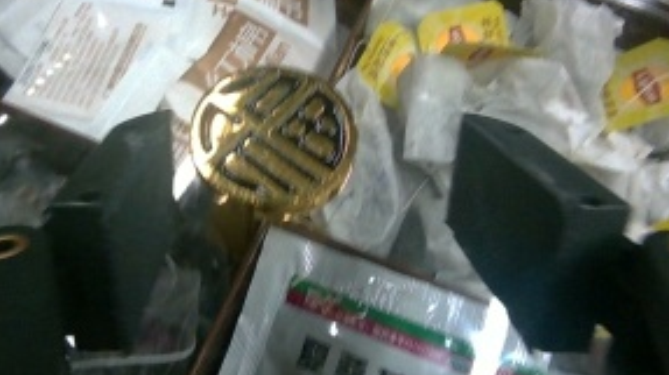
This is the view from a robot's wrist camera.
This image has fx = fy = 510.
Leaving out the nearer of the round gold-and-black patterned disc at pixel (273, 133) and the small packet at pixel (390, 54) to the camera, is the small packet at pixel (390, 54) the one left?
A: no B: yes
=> B
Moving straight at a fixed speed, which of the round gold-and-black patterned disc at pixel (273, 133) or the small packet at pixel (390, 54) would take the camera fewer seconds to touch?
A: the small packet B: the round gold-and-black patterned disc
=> B
